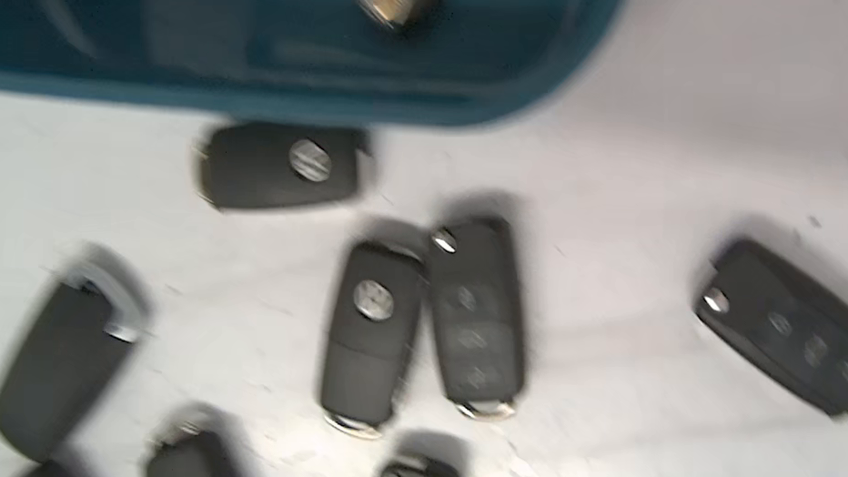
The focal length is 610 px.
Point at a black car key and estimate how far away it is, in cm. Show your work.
Location: (788, 325)
Opposite edges: (764, 372), (827, 290)
Span in pixels = sqrt((827 - 764)^2 + (372 - 290)^2) = 103 px
Real span ≈ 3.3 cm
Distance from the camera = focal length * real span / span in pixels = 610 * 3.3 / 103 = 19.5 cm
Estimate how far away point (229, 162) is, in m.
0.23
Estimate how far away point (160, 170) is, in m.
0.26
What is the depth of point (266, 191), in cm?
23.3
